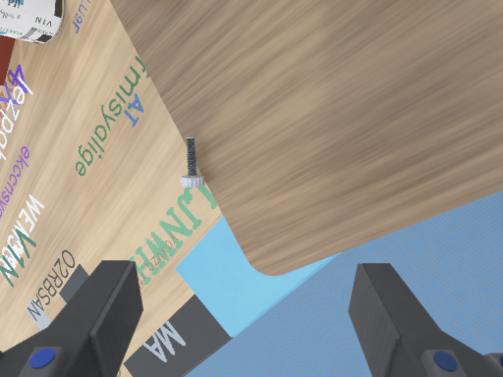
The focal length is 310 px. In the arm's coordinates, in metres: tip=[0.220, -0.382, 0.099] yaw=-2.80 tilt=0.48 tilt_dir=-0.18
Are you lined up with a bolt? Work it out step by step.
Bolt: pixel (193, 175)
Spot straight below the gripper: (301, 227)
Offset right in the picture ≈ -0.065 m
Offset up in the picture ≈ 0.025 m
Picture right, in the arm's axes = (cos(yaw), sin(yaw)) = (cos(-2.80), sin(-2.80)) = (-0.942, -0.335)
Picture up, in the arm's axes = (-sin(yaw), cos(yaw)) = (0.335, -0.942)
Move = offset right × picture right + offset up × picture up = -0.065 × (-0.942, -0.335) + 0.025 × (0.335, -0.942) = (0.070, -0.002) m
Goal = tip + move = (0.220, -0.382) + (0.070, -0.002) = (0.290, -0.384) m
Length of the move = √(0.070² + (-0.002)²) = 0.070 m
Lined up (within 0.02 m)? 0.070 ≥ 0.02, so no
